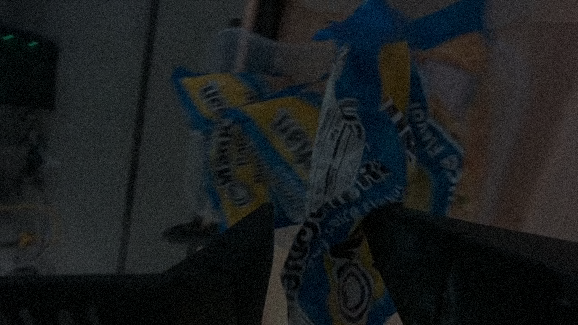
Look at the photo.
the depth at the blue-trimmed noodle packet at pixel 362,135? Depth: 9.6 cm.
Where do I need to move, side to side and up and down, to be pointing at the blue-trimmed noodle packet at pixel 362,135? Approximately 1.3 cm right and 3.2 cm up.
